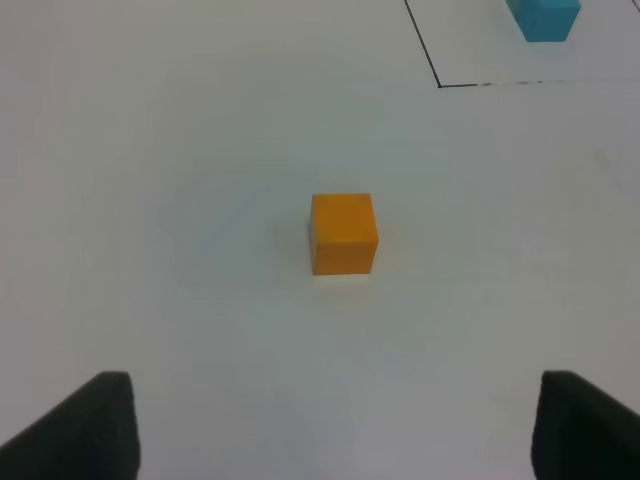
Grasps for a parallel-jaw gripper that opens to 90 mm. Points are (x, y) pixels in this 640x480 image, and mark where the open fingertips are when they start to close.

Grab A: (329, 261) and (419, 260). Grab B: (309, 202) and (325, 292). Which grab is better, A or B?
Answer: B

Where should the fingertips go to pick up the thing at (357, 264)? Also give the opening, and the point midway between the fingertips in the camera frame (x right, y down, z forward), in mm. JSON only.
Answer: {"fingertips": [[296, 244], [384, 242]], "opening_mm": 62, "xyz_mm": [15, 5, 422]}

